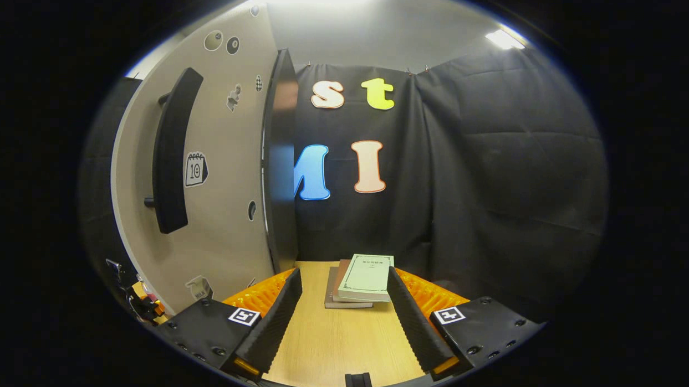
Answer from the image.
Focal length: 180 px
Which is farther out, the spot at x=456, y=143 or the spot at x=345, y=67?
the spot at x=345, y=67
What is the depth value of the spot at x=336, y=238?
822 mm
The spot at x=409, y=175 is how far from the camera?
771 mm
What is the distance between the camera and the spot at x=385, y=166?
801 mm
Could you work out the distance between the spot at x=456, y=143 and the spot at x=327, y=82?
740 mm
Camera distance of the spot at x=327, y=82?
785 mm
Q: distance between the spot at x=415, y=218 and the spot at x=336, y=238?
386 mm
